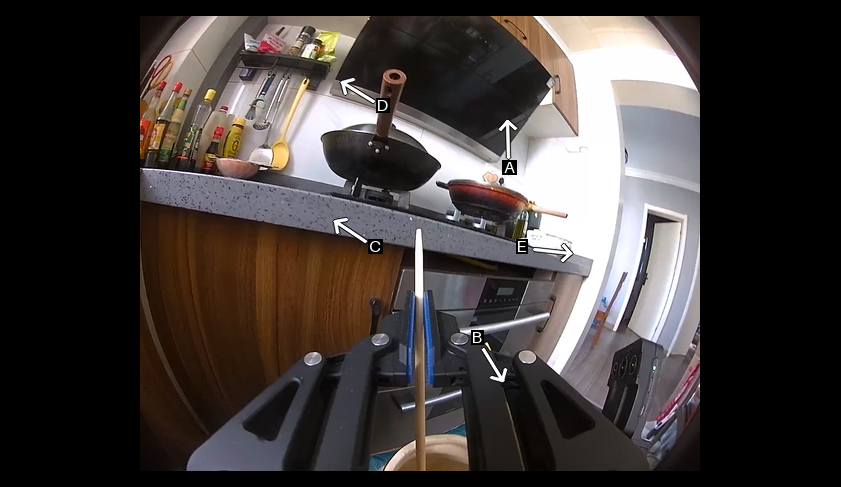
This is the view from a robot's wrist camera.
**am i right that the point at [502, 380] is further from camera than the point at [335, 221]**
No

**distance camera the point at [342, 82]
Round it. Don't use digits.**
Twenty-three inches

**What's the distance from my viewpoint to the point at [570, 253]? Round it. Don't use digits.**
Thirty-seven inches

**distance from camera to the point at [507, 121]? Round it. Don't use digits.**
Thirty-four inches

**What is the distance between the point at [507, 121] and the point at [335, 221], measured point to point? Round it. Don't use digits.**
Forty inches

